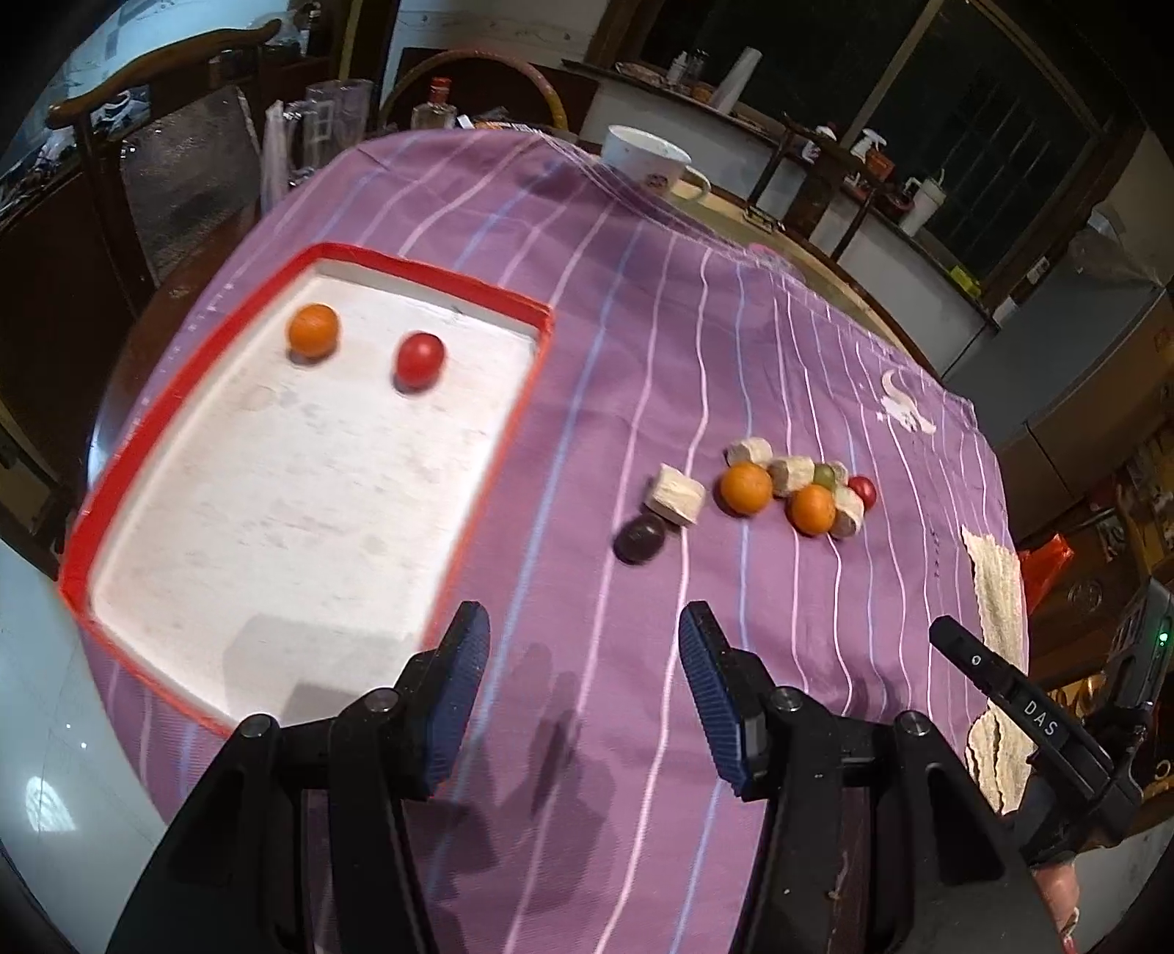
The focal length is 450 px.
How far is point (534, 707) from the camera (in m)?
0.190
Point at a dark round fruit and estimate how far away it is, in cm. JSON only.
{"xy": [637, 541], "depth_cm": 23.4}
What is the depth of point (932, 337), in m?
1.364
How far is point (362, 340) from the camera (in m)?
0.260
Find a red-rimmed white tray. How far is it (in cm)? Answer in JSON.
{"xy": [263, 551], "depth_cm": 18.0}
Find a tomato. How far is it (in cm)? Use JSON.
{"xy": [422, 352], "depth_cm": 23.6}
